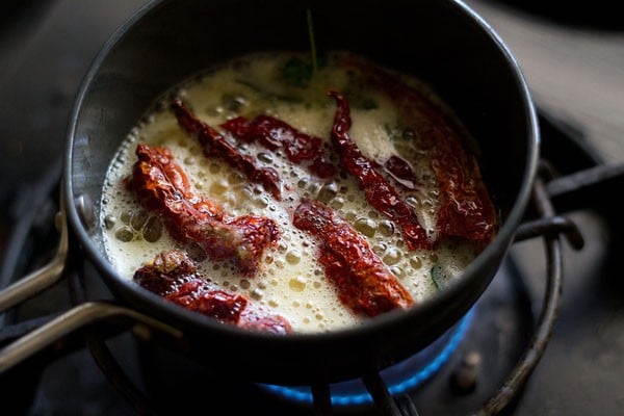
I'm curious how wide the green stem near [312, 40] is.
~0.2 cm
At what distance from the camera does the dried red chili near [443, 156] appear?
~37.1 cm
